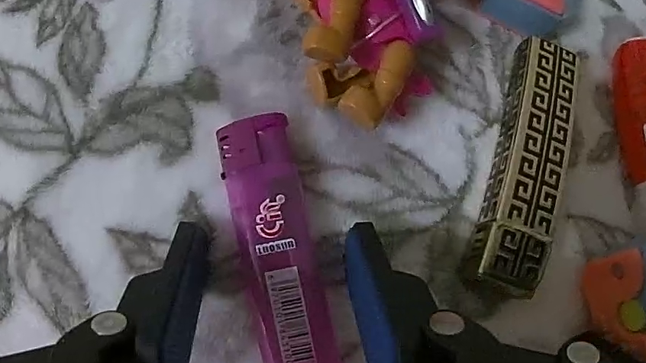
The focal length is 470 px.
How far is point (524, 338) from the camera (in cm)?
11.3
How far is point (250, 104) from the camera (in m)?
0.140
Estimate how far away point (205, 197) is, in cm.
13.0
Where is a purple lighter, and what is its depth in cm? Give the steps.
Location: (277, 265)
Endpoints: (249, 270), (314, 257)
Apparent size = sqrt((314 - 249)^2 + (270 - 257)^2) = 66 px
Real size: about 1.7 cm
Distance = focal length * real size / apparent size = 470 * 1.7 / 66 = 12.1 cm
